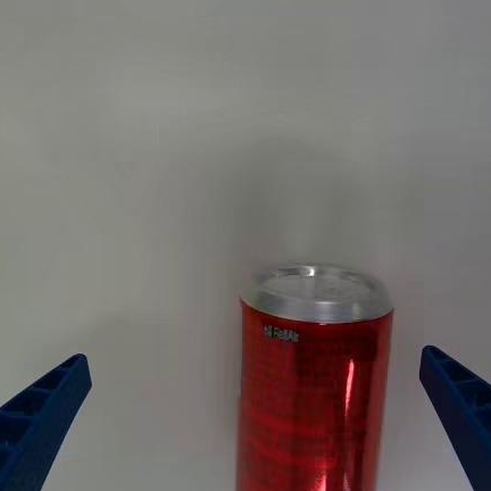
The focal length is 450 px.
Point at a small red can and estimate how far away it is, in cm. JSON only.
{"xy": [314, 427], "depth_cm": 13.9}
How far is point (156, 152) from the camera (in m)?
0.184
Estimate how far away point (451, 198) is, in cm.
16.1
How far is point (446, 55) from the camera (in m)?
0.153
